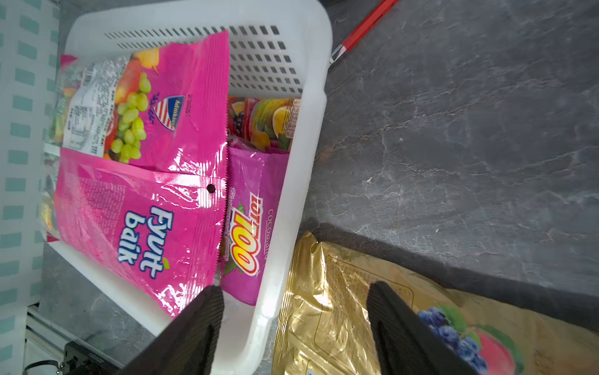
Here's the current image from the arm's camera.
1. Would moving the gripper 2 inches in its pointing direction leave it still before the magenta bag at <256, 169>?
Yes.
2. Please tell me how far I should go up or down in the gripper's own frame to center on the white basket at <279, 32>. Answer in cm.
up: 11.2
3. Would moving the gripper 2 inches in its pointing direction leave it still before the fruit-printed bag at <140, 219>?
Yes.
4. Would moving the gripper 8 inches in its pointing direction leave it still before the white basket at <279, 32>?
No.
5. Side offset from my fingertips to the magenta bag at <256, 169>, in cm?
left: 3.1
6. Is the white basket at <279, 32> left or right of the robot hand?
left
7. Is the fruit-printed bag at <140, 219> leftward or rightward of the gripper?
left
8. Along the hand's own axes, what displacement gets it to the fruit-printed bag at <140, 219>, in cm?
left: 13.6, down: 2.1, forward: 8.6
